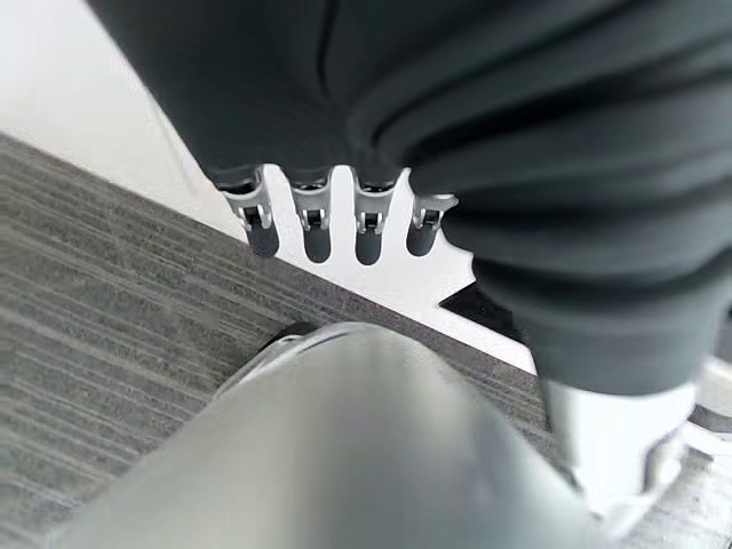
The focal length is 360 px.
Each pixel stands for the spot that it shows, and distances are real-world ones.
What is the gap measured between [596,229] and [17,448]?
0.81 metres

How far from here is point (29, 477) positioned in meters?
0.55

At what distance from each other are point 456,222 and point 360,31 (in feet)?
0.16

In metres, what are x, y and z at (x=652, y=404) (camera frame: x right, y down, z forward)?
(0.103, 0.040, 0.131)

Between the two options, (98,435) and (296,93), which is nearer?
(296,93)

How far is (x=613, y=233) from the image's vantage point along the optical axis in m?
0.06

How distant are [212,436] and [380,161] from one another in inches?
3.59

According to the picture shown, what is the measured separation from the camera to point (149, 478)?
0.10 meters

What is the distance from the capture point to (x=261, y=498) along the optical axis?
10.8 centimetres

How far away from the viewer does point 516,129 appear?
60 millimetres

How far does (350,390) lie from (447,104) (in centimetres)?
8.2

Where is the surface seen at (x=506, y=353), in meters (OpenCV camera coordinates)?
(0.260, 0.112, 0.694)

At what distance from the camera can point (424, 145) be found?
7.4 cm

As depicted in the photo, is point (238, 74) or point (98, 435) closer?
point (238, 74)

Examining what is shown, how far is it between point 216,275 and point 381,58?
0.63 m

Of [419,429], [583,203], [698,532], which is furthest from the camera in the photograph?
[698,532]

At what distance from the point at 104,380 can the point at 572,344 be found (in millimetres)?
698

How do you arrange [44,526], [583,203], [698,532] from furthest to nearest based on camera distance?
[698,532], [44,526], [583,203]

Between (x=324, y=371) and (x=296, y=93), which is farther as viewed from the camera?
(x=324, y=371)

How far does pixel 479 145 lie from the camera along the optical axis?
0.07 metres

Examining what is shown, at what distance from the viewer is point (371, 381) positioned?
0.385 ft

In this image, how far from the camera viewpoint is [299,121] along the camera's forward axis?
0.08 meters

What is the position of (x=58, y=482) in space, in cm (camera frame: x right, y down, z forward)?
(-48.6, 28.8, 55.2)
